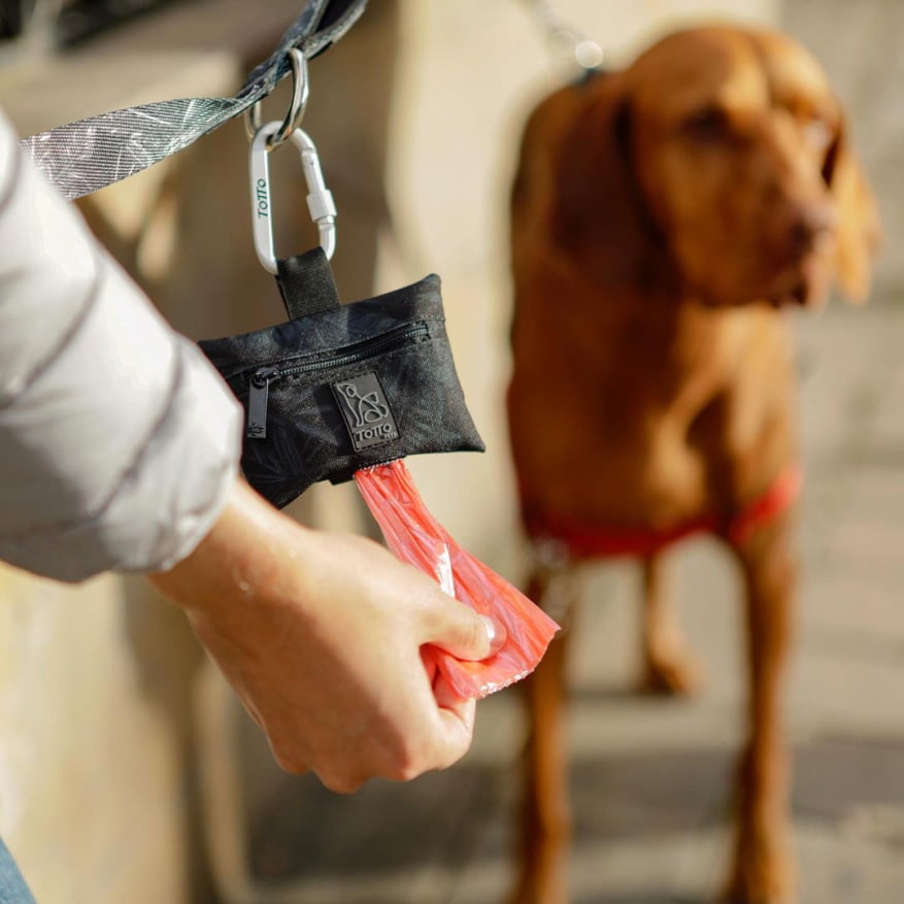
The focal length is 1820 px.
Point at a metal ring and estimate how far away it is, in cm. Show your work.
Location: (293, 107)
Endpoints: (267, 145), (306, 60)
Size in pixels = sqrt((306 - 267)^2 + (145 - 60)^2) = 94 px
Real size: about 3.2 cm
Distance from the camera = focal length * real size / size in pixels = 1820 * 3.2 / 94 = 62.0 cm
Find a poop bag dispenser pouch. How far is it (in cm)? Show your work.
Location: (364, 415)
Endpoints: (256, 132), (498, 689)
Size in pixels = sqrt((498 - 256)^2 + (689 - 132)^2) = 607 px
Real size: about 20.8 cm
Distance from the camera = focal length * real size / size in pixels = 1820 * 20.8 / 607 = 62.4 cm
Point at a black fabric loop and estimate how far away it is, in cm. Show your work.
Location: (306, 283)
Endpoints: (300, 255), (313, 312)
Size in pixels = sqrt((313 - 300)^2 + (312 - 255)^2) = 58 px
Real size: about 2.1 cm
Distance from the camera = focal length * real size / size in pixels = 1820 * 2.1 / 58 = 65.9 cm
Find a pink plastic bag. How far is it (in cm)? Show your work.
Location: (458, 583)
Endpoints: (371, 468), (524, 676)
Size in pixels = sqrt((524 - 371)^2 + (676 - 468)^2) = 258 px
Real size: about 9.0 cm
Distance from the camera = focal length * real size / size in pixels = 1820 * 9.0 / 258 = 63.5 cm
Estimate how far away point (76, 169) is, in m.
0.619
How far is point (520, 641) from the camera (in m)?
0.634
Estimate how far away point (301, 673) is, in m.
0.577
